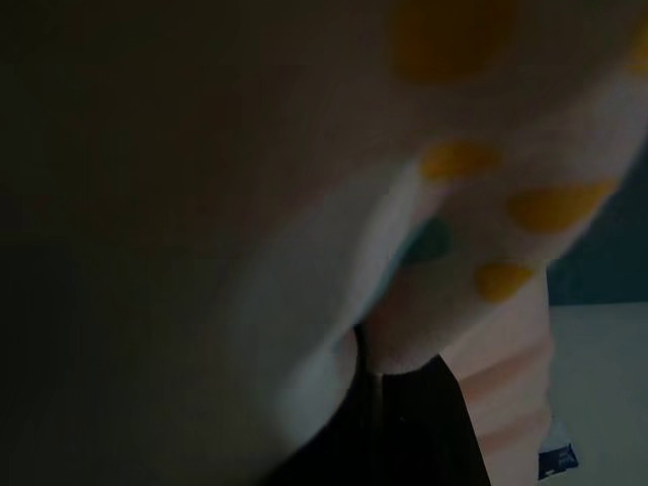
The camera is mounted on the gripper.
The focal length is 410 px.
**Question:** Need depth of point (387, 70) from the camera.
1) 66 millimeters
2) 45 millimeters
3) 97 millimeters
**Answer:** 1

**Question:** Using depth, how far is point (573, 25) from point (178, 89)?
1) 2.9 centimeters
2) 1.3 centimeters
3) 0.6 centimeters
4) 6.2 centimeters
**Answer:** 4

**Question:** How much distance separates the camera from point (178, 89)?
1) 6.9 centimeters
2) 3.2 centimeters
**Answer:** 1

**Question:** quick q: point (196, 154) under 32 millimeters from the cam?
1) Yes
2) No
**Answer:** 2

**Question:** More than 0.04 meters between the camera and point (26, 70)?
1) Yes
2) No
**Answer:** 1

